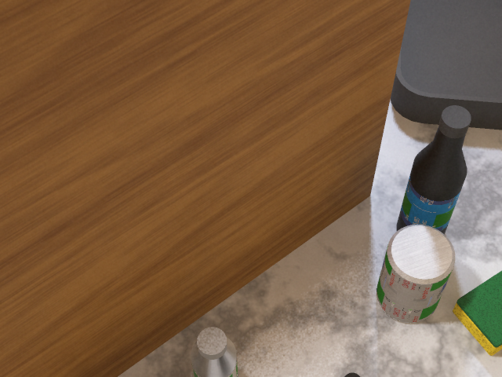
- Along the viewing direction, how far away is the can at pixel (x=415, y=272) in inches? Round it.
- I'd estimate 35 inches.
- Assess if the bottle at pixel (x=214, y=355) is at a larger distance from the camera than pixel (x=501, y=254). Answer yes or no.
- No
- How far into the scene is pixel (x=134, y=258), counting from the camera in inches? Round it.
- 31 inches.
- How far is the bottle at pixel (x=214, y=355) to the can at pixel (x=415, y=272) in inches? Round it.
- I'd say 9 inches.
